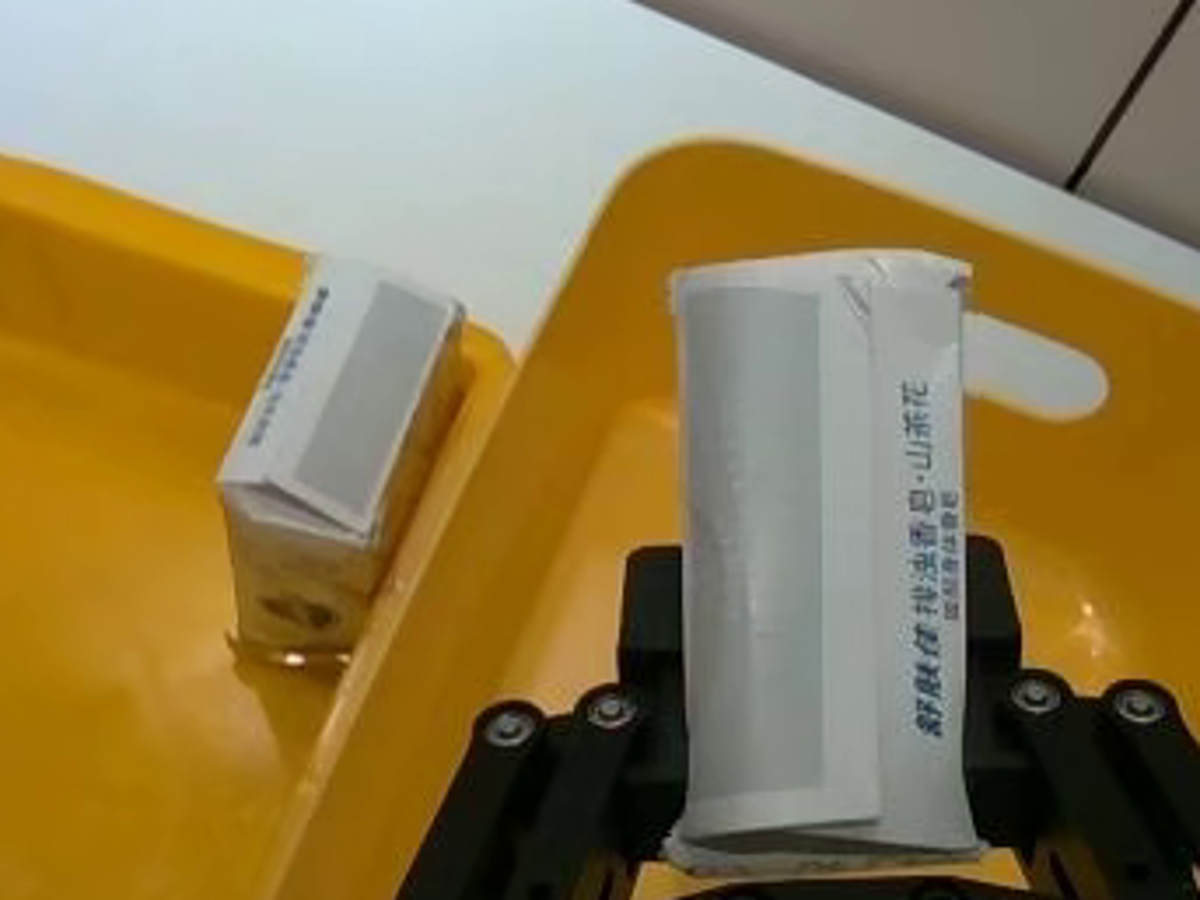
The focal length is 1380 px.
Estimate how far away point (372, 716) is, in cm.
25.7
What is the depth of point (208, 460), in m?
0.375
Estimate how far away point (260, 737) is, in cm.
34.6
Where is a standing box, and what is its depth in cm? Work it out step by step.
Location: (337, 435)
Opposite edges: (239, 428), (414, 500)
Apparent size = √((414 - 239)² + (500 - 428)²) = 189 px
Physical size ≈ 3.8 cm
Distance from the camera = focal length · physical size / apparent size = 1380 · 3.8 / 189 = 27.7 cm
